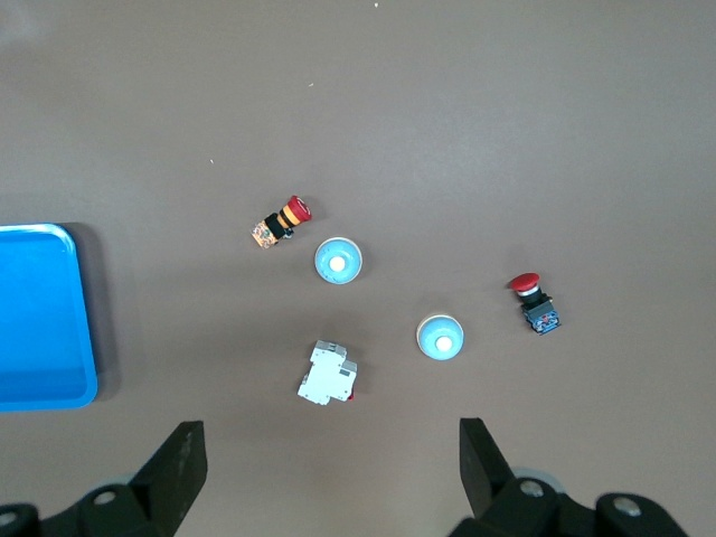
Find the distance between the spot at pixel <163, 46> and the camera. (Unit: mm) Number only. 561
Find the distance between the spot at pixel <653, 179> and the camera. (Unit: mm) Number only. 565
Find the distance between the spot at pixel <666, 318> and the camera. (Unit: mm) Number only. 593
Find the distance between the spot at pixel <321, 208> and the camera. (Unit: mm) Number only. 588
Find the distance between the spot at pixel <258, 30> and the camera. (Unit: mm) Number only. 554
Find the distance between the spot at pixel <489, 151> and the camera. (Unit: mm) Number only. 568
